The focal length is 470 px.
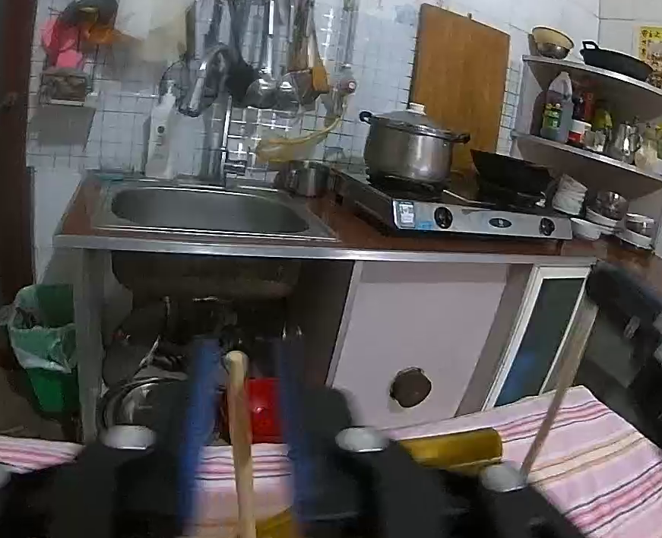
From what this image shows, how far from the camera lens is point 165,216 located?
965mm

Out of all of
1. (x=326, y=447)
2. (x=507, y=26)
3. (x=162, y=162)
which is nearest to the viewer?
(x=326, y=447)

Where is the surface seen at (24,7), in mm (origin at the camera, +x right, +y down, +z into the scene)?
(-841, -747, 969)

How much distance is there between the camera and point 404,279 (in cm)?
111.6

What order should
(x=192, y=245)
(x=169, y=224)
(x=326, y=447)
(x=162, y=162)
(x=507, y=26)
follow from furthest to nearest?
1. (x=507, y=26)
2. (x=162, y=162)
3. (x=169, y=224)
4. (x=192, y=245)
5. (x=326, y=447)

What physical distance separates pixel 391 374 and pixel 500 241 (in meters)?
0.469

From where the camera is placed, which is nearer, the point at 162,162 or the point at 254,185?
the point at 162,162

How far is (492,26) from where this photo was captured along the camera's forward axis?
156.3 cm

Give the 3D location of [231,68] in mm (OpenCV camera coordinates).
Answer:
(-252, -533, 1150)

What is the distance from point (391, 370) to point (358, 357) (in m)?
0.141

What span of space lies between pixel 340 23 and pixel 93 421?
1.355 meters

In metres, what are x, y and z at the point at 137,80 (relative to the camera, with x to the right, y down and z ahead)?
(-0.537, -0.535, 1.174)

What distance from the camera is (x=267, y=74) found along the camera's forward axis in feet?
3.985

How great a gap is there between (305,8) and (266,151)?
45.3cm

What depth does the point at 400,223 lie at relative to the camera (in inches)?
42.75

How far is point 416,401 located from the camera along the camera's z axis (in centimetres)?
135.2

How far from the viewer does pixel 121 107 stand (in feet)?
3.902

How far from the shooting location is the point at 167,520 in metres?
0.067

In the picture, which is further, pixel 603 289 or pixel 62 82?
pixel 62 82

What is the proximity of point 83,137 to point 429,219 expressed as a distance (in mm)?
982

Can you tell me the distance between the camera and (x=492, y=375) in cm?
140.2

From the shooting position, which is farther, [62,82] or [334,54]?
[334,54]

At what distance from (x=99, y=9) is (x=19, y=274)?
868 mm
